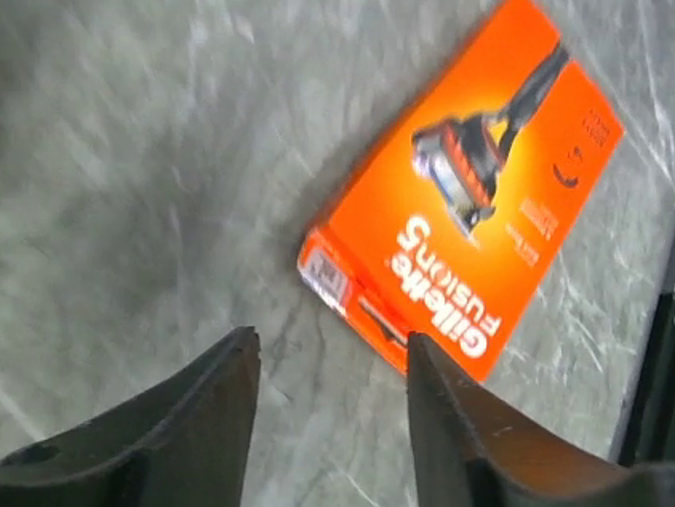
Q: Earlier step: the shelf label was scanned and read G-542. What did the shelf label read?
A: The shelf label read G-542.
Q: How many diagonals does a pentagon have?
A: Five
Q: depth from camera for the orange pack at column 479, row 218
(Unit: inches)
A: 11.2 in
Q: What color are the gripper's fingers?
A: Black
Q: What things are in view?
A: A Gillette Fusion5 razor box, a marbled gray surface, two gripper fingers and a dark object at the right edge are in view.
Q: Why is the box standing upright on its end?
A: The box isn't standing on its end; it is lying flat on the surface.
